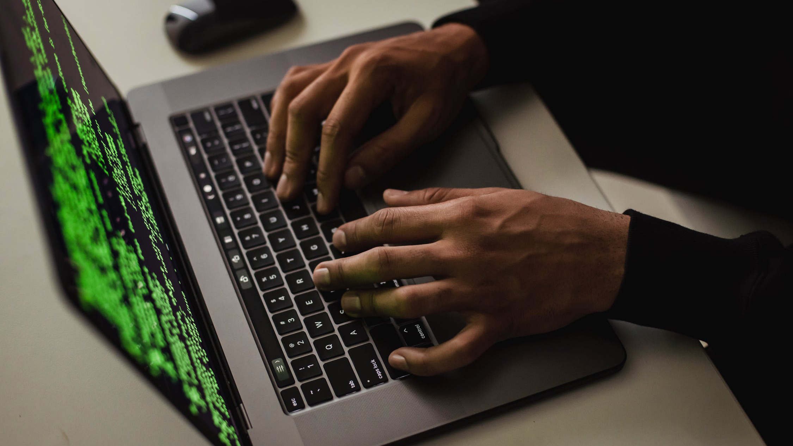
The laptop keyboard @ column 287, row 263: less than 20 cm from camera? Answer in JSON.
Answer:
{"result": false}
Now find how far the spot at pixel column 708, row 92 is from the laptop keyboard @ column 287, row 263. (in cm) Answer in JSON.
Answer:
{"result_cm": 45.6}
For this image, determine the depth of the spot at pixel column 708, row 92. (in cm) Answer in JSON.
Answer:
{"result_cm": 69.8}
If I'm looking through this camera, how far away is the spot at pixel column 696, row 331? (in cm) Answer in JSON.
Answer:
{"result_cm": 51.9}
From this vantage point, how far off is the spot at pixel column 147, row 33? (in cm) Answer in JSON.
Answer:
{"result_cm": 68.6}
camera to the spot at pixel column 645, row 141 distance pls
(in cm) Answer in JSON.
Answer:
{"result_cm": 74.5}
